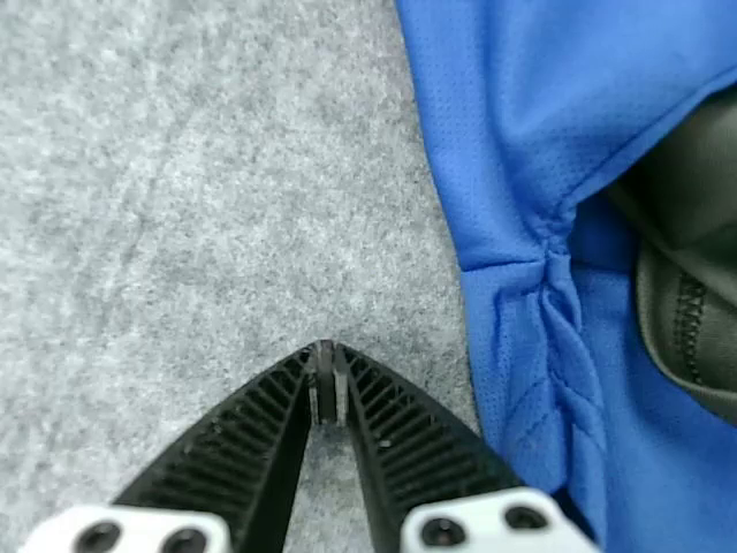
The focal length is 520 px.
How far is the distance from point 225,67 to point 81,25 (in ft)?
0.114

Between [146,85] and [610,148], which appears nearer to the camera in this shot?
[610,148]

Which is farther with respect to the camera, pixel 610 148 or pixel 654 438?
pixel 654 438

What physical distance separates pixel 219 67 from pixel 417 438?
0.094 m

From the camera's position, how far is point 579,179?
0.335ft

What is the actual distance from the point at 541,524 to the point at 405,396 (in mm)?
34

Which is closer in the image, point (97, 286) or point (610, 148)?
point (610, 148)

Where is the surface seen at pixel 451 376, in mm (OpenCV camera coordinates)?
(23, 26, 125)

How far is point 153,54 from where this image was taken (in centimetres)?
12.3

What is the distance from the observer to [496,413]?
11.6 centimetres

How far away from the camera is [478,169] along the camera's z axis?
111 mm

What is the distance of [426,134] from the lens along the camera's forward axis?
114mm

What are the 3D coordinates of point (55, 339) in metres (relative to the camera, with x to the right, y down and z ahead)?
(-0.069, 0.016, 0.122)

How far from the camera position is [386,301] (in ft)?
0.409

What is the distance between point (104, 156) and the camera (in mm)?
123

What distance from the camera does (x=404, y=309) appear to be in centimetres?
12.5

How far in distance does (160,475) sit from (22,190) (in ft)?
0.257

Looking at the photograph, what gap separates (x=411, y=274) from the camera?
0.125 metres

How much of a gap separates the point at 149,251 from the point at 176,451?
0.052m

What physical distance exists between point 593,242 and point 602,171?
0.91 inches

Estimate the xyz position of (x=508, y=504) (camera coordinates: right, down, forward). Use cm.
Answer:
(2.2, 3.3, 7.5)
